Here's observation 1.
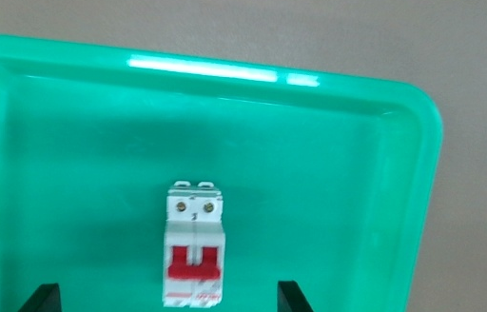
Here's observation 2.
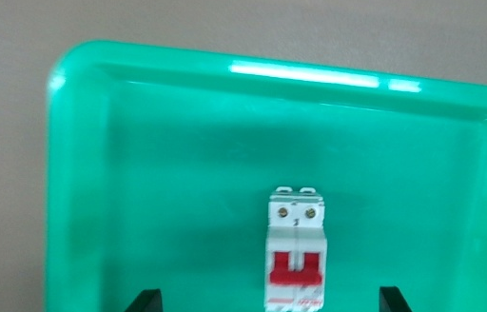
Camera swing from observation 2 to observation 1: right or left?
right
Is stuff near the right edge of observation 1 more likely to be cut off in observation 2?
yes
